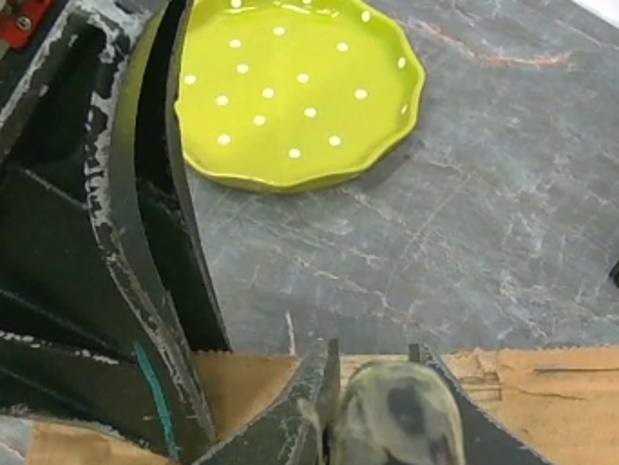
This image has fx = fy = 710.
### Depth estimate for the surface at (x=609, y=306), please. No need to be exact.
About 0.42m.

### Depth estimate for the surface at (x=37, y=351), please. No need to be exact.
About 0.16m.

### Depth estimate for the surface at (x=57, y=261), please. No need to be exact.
About 0.15m.

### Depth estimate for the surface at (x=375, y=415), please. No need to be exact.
About 0.08m.

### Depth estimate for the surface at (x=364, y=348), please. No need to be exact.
About 0.41m.

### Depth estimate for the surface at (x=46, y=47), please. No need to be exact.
About 0.11m.

